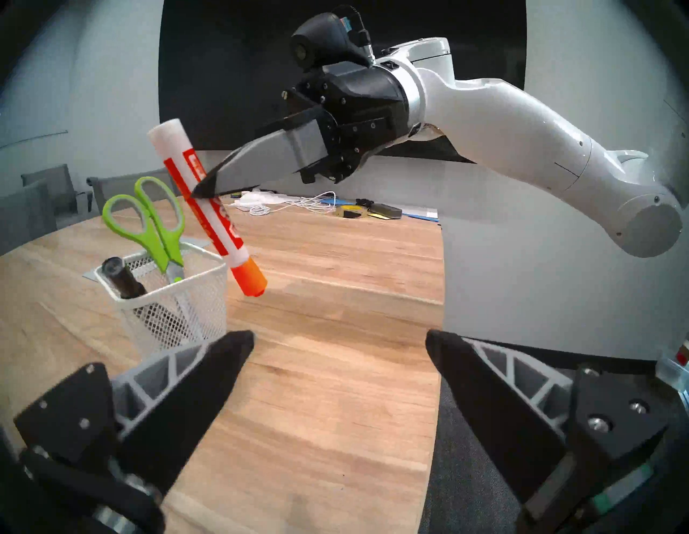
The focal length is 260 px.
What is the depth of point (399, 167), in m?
1.119
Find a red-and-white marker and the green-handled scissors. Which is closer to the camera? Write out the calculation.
Red-and-white marker: pixel (168, 138), depth ≈ 12.1 cm
Green-handled scissors: pixel (159, 240), depth ≈ 24.6 cm
Comparison: 12.1 < 24.6
Closer to the camera: red-and-white marker
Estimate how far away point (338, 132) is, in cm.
17.6
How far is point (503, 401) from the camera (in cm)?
6.5
